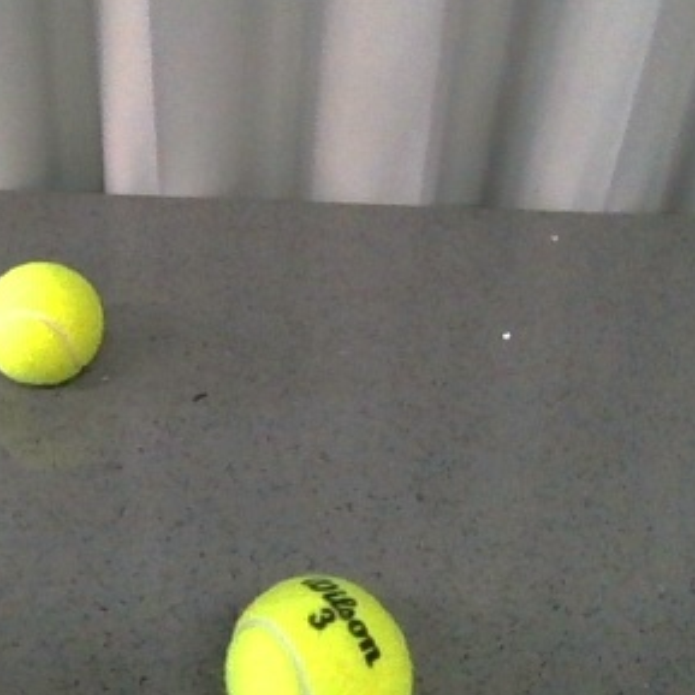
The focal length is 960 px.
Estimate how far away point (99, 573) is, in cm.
42.5
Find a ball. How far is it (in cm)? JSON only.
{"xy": [318, 667], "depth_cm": 32.3}
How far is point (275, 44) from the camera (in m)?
0.692
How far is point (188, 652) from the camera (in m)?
0.390
